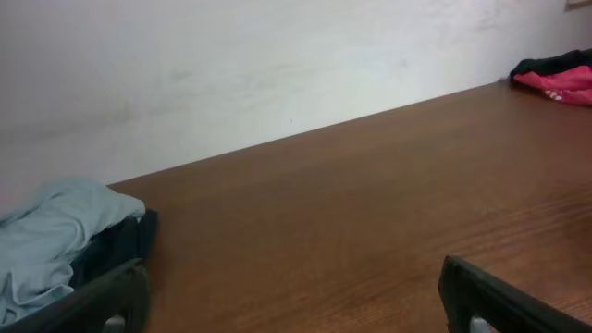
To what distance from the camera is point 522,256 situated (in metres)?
0.290

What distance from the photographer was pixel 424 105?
66.6 centimetres

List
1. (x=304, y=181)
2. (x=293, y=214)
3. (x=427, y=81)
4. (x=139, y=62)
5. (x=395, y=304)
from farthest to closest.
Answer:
(x=427, y=81) > (x=139, y=62) > (x=304, y=181) > (x=293, y=214) > (x=395, y=304)

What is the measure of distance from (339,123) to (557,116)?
0.392 m

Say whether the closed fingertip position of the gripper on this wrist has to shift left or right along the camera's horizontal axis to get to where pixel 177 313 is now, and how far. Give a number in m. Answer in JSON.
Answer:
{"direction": "left", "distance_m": 0.120}

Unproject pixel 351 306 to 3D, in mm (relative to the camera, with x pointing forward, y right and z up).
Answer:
(275, 50, -128)

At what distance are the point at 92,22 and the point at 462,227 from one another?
608mm

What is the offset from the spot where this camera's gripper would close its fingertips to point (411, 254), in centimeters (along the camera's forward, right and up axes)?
(22.0, 12.1, -5.9)

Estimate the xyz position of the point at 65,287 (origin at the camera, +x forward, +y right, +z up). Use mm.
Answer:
(246, -192, -99)

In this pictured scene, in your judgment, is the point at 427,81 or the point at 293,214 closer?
the point at 293,214

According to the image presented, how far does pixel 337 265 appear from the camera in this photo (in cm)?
31.9

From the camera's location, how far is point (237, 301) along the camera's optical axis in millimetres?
301

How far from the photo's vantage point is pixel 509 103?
606mm

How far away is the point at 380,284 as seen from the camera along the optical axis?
29.1 cm

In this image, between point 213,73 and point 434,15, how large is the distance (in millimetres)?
464

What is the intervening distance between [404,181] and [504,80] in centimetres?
51.5

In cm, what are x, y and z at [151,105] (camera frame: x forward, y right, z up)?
(54.9, -26.8, 11.3)

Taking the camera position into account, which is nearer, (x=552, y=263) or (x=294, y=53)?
(x=552, y=263)

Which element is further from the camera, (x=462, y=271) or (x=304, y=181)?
(x=304, y=181)

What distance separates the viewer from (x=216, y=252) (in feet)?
1.203

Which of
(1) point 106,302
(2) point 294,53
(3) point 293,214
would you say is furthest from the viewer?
(2) point 294,53

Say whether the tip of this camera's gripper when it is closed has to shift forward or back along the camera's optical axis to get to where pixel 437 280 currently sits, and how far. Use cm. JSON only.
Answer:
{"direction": "forward", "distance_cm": 18.8}

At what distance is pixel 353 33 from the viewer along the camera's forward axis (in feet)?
1.928

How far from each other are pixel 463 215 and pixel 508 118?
31.0 centimetres

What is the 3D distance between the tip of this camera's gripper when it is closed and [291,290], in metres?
0.225

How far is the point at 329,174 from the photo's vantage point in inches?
19.01

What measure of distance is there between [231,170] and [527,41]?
29.29 inches
